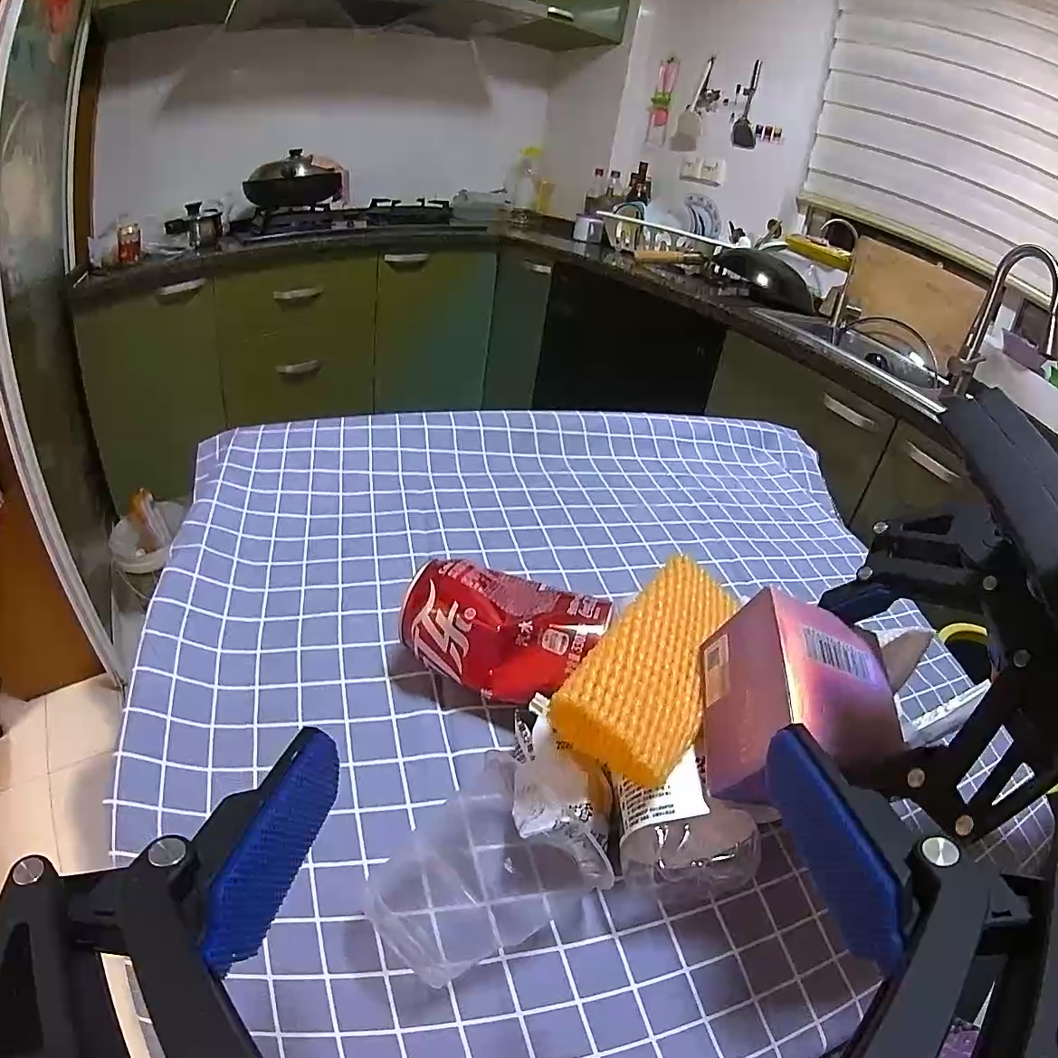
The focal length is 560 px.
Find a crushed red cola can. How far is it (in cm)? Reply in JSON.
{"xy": [497, 628], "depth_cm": 27.8}
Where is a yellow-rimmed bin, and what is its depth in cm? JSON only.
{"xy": [963, 634], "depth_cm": 51.0}
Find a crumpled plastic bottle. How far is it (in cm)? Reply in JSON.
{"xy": [669, 805], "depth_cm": 21.6}
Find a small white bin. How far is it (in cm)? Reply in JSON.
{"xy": [133, 557], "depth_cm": 111.1}
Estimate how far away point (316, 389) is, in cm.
145.5
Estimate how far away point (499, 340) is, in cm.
165.3
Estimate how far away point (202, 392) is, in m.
1.244
